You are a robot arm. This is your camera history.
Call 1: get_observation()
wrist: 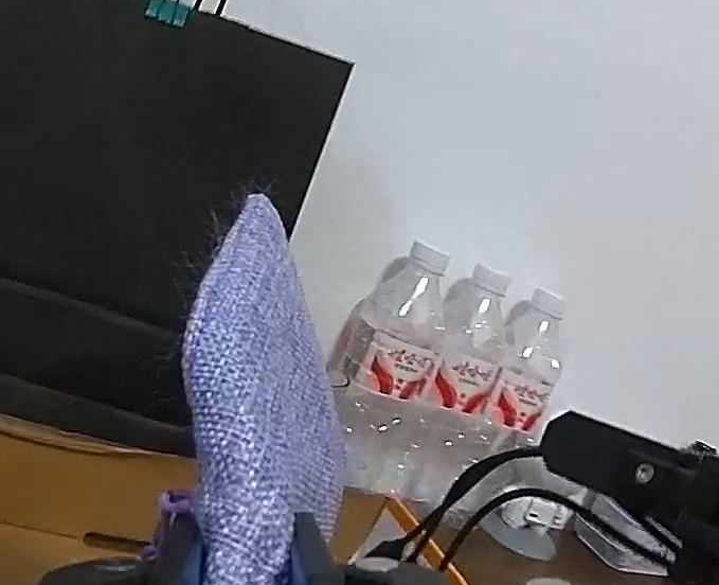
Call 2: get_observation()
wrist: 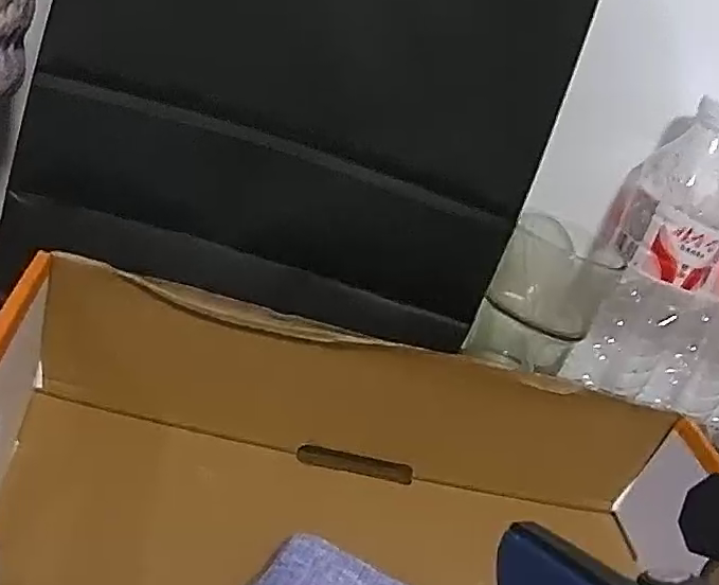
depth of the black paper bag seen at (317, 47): 364 millimeters
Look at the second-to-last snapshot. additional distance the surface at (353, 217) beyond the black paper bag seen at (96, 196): 172 millimeters
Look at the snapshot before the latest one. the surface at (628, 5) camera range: 663 millimeters
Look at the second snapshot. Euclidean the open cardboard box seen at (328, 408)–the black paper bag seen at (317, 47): 170 millimeters
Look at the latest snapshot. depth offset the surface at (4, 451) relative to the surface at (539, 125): -101 millimeters
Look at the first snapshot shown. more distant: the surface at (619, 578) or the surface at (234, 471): the surface at (619, 578)
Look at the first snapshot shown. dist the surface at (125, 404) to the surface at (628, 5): 549 millimeters
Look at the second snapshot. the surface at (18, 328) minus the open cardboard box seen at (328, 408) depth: -93 millimeters
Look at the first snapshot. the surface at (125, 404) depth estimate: 496 millimeters
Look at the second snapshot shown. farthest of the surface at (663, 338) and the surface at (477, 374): the surface at (663, 338)
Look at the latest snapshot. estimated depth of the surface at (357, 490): 360 millimeters
